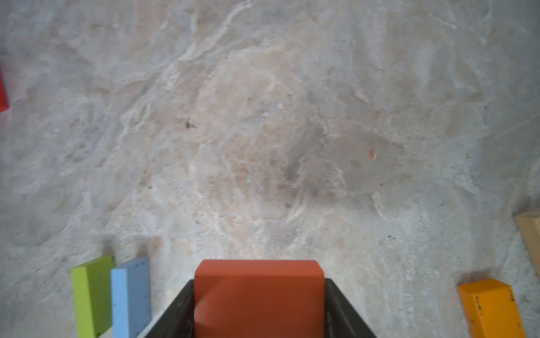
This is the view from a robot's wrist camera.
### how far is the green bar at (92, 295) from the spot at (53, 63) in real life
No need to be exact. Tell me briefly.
About 231 mm, straight-line.

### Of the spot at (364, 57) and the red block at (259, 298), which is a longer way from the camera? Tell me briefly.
The spot at (364, 57) is further.

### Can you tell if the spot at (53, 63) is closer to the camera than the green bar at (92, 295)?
no

